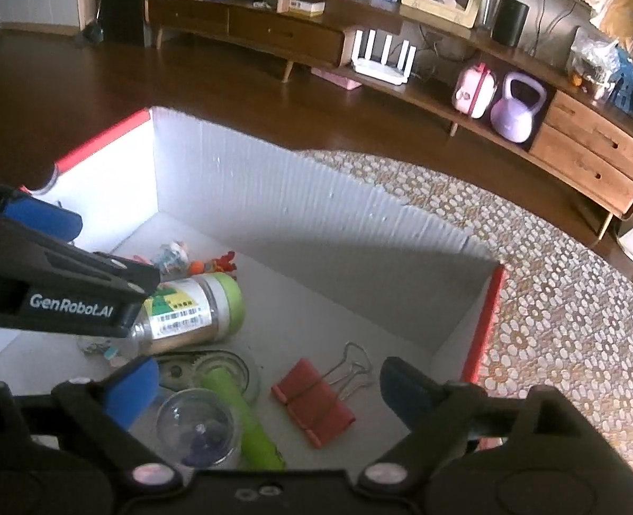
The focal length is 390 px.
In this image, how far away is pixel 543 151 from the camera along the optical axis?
1.284m

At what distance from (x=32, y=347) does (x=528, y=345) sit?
0.407 m

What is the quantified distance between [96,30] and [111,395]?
104.72 inches

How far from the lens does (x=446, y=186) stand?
452mm

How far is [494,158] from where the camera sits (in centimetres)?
156.1

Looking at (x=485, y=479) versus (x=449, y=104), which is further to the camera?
(x=449, y=104)

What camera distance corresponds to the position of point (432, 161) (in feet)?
4.755

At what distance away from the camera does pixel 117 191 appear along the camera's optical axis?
10.89 inches

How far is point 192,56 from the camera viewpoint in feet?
6.014

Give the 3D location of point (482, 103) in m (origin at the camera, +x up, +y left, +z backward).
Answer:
(0.583, -0.649, -1.336)

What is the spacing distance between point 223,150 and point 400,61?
151.1 cm

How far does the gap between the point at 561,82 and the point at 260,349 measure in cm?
149.7

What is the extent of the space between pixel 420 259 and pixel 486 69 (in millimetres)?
1400

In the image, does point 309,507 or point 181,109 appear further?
point 181,109

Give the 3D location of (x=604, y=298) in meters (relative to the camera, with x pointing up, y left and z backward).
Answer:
(-0.045, -0.348, -0.378)

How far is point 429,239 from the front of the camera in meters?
0.235

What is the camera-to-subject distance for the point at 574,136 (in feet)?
3.867

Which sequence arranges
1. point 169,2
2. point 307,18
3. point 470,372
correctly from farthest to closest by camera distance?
point 169,2, point 307,18, point 470,372

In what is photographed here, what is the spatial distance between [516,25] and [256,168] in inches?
61.84

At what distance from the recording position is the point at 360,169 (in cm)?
44.1

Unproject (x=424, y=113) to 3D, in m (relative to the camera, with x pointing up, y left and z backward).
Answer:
(0.667, -0.517, -1.715)

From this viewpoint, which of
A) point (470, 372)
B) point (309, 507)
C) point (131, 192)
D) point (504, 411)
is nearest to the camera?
point (309, 507)
